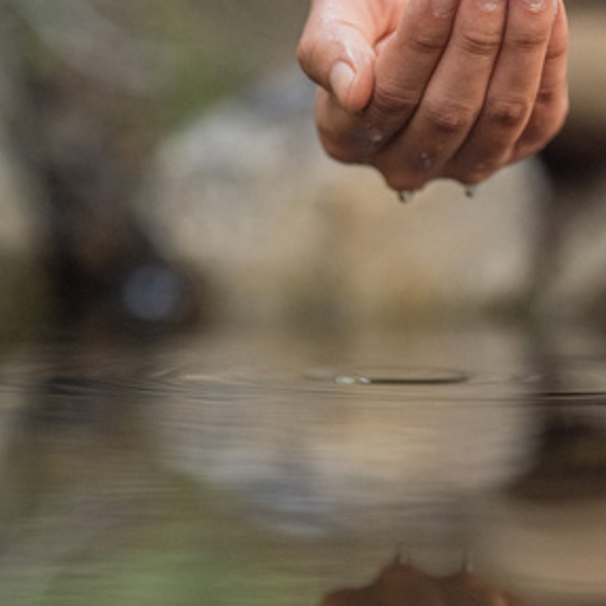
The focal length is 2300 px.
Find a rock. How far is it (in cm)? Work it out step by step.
Position in the image: (330, 222)
Edges: (144, 188), (533, 264)
Span in pixels = sqrt((533 - 144)^2 + (264 - 188)^2) = 396 px
Real span ≈ 19.0 cm
Depth = focal length * real span / span in pixels = 2300 * 19.0 / 396 = 110.4 cm
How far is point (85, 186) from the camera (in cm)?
119.7
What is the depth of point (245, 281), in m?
1.107
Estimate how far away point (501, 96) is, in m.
0.570
